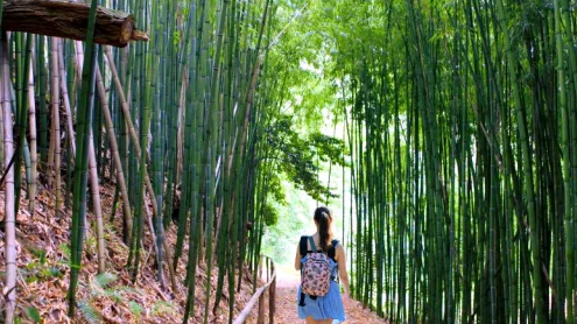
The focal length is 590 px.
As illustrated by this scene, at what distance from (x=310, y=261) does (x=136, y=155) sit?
96cm

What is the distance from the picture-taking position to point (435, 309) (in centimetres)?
412

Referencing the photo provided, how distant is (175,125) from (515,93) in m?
1.45

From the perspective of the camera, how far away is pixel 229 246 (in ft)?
10.8

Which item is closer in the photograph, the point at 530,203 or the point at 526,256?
the point at 530,203

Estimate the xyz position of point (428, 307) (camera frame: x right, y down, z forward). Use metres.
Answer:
(1.05, 1.09, 4.42)

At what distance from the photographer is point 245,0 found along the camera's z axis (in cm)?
365

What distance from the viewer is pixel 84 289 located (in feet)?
6.90

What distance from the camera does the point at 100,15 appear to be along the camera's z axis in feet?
4.95

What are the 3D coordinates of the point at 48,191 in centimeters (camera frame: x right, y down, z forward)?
(-104, 13, 261)

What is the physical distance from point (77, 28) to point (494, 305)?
2.50 metres

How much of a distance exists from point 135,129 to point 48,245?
816mm

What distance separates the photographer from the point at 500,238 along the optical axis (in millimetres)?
2942

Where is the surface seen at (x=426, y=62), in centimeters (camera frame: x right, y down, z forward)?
(93, -68, 396)

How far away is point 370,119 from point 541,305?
3.25 m

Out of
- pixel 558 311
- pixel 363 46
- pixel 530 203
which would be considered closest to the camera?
pixel 530 203

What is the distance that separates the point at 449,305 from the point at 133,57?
250 centimetres

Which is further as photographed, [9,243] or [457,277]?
[457,277]

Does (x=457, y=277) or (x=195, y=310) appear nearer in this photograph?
(x=195, y=310)

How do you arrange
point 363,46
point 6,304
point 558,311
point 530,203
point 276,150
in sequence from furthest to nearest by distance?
point 276,150 → point 363,46 → point 558,311 → point 530,203 → point 6,304

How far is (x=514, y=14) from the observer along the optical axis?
2.70 meters

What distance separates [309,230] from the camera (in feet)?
74.3

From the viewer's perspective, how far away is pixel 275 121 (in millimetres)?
7281
